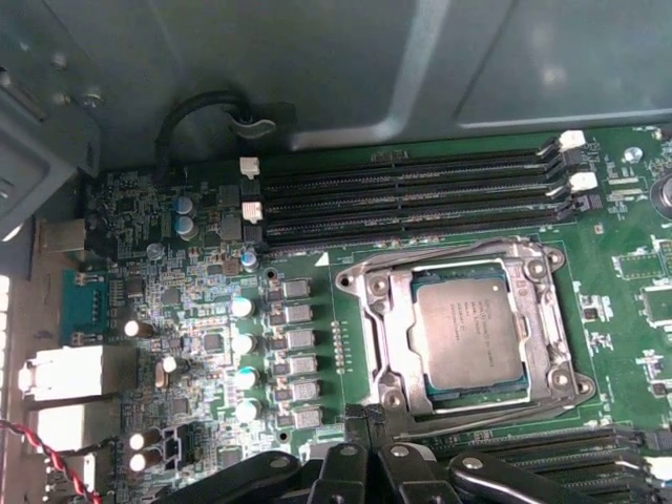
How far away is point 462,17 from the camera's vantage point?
0.129 metres

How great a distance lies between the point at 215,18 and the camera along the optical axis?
12.3cm

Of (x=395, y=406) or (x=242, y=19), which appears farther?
(x=395, y=406)

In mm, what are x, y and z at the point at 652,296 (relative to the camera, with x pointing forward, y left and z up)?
(184, -142, -18)

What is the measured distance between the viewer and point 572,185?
7.02 inches

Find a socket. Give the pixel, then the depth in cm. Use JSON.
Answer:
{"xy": [441, 255], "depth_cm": 18.3}

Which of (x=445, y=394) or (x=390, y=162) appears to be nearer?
(x=445, y=394)

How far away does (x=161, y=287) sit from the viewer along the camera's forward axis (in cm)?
17.9

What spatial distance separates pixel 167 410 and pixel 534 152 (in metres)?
0.198

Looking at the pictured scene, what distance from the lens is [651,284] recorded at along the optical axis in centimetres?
18.5

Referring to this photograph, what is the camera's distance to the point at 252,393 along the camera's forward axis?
0.169 metres

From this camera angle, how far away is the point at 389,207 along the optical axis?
0.188 m

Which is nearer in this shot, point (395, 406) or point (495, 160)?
point (395, 406)

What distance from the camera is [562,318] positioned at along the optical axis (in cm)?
18.0

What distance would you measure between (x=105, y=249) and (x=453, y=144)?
163mm

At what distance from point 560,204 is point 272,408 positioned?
0.509 feet

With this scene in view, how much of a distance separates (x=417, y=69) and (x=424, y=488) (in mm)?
136

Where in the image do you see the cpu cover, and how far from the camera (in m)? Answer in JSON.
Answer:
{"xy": [386, 314], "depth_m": 0.173}

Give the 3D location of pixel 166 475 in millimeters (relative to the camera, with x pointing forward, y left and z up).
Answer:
(161, 67, -85)
